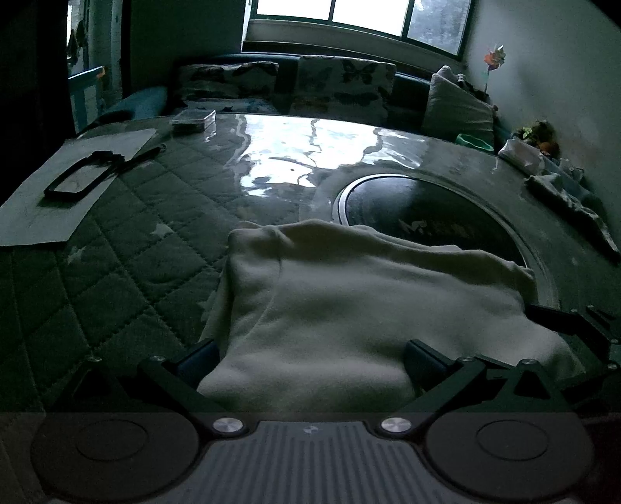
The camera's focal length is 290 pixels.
For the cream garment at column 349, row 302 and the table at column 128, row 252, which is farther from the camera?
1. the cream garment
2. the table
2. the table
what depth is point column 242, row 126 at
1. 84.5 cm
2. 41.8 cm
2. 41.8 cm
In this picture, how far from the camera is point column 391, row 384?
1. 23.5 cm
2. 6.8 cm
3. 43.7 cm
4. 12.6 cm
4. 12.6 cm
Check the photo: how much farther is point column 98, row 123 than point column 538, row 204?
1. 20.4 cm
2. 43.3 cm
3. 91.9 cm
2. 43.3 cm
Estimate the distance that separates the cream garment at column 349, row 302 and the table at column 128, row 252.
1. 11.2 cm
2. 17.7 cm
3. 7.0 cm
2. 17.7 cm
Report the point-to-point distance between point column 433, row 85 and point column 538, row 204.
1. 26.5 cm
2. 163.7 cm
3. 48.7 cm
4. 89.3 cm
2. 163.7 cm
